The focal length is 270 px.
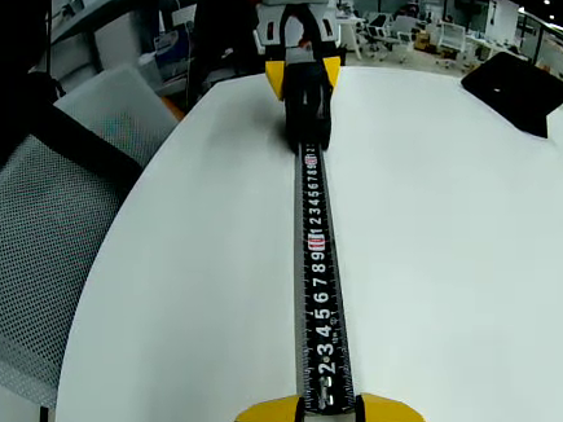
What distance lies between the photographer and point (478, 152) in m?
0.264

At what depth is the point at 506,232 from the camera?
6.81 inches

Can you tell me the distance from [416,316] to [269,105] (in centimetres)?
36.3

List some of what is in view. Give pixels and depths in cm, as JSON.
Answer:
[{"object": "case", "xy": [308, 122], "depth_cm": 25.7}, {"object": "blade", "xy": [317, 295], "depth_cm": 14.7}]

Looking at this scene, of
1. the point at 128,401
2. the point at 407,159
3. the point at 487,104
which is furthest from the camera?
the point at 487,104

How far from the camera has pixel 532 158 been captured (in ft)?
0.843

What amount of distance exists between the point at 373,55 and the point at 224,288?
422.3 centimetres

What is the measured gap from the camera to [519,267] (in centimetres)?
14.7

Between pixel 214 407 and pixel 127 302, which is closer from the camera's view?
pixel 214 407

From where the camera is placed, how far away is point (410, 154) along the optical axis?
26.2 centimetres

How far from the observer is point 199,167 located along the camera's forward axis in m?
0.292

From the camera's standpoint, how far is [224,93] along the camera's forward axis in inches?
19.71

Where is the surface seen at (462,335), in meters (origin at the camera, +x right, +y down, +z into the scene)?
(0.105, 0.071, 0.123)

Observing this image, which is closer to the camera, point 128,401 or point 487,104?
point 128,401

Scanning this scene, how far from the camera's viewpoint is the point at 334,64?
26.8cm

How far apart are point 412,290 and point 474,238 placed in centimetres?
7.7

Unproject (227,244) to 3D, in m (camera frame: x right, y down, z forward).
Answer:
(-0.041, 0.024, 0.202)

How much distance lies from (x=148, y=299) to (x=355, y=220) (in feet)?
0.541
